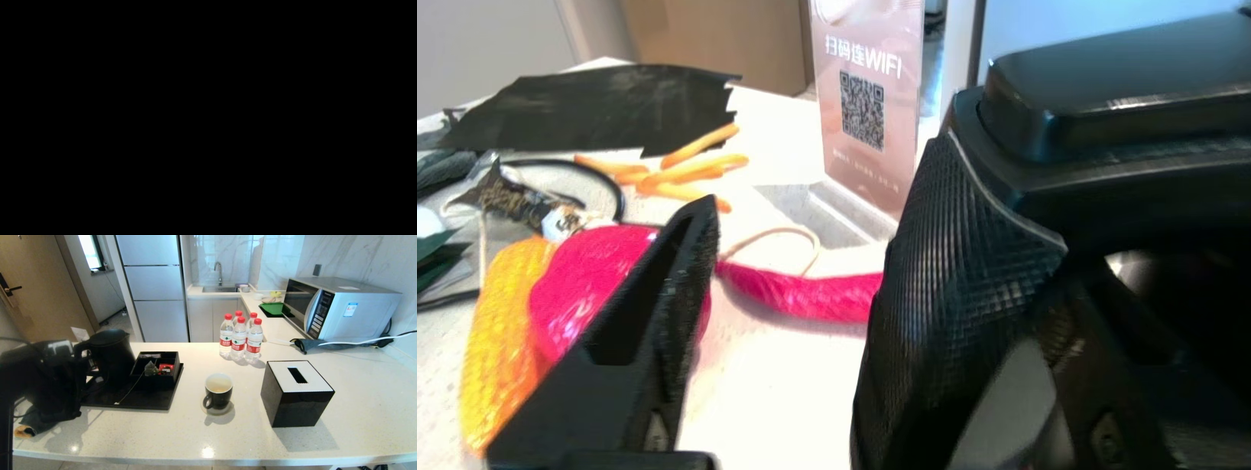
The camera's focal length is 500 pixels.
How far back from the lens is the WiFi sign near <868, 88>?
31 cm.

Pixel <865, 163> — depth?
Pixel <865, 163> sits about 35 cm away.

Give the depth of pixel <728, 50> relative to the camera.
237 cm.

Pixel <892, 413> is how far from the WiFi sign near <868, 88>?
It comes to 25 cm.

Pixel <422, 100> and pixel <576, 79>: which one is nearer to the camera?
Pixel <576, 79> is the nearer one.

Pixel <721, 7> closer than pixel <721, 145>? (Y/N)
N.

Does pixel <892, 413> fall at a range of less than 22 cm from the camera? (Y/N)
Y.

